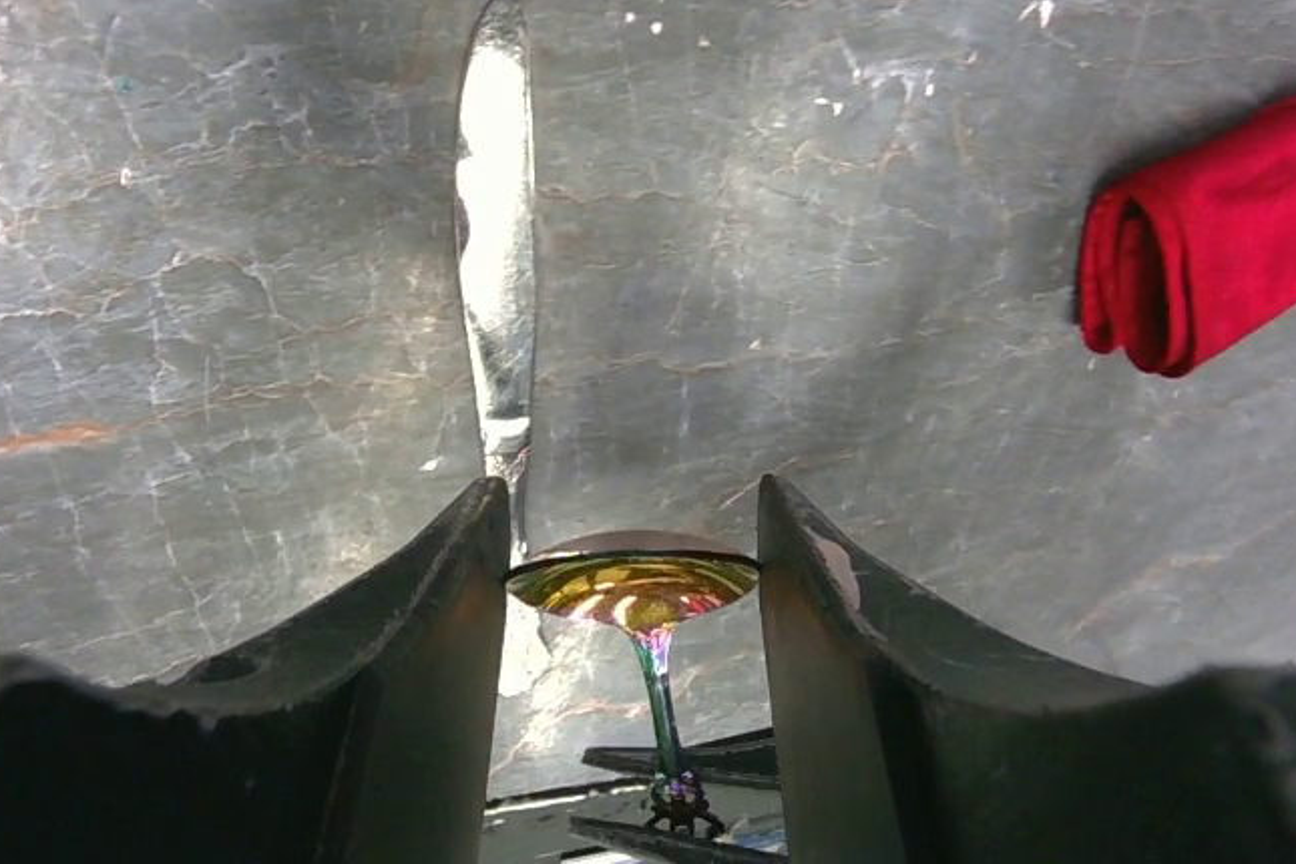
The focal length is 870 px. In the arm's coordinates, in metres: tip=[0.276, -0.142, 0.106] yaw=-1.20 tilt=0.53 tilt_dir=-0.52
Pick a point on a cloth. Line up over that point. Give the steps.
Cloth: at (1236, 226)
Spot straight below the gripper: (633, 493)
Offset right in the picture ≈ 0.253 m
Offset up in the picture ≈ -0.016 m (as if seen from straight overhead; perspective puts the point's pixel above the landing spot)
Picture right, in the arm's axes = (cos(yaw), sin(yaw)) = (cos(-1.20), sin(-1.20)) = (0.362, -0.932)
Picture up, in the arm's axes = (-sin(yaw), cos(yaw)) = (0.932, 0.362)
Move = offset right × picture right + offset up × picture up = 0.253 × (0.362, -0.932) + (-0.016) × (0.932, 0.362) = (0.077, -0.242) m
New position = tip + move = (0.276, -0.142) + (0.077, -0.242) = (0.353, -0.384) m
Distance to move = √(0.077² + (-0.242)²) = 0.254 m
Lined up already (within 0.02 m)? 0.254 ≥ 0.02, so no
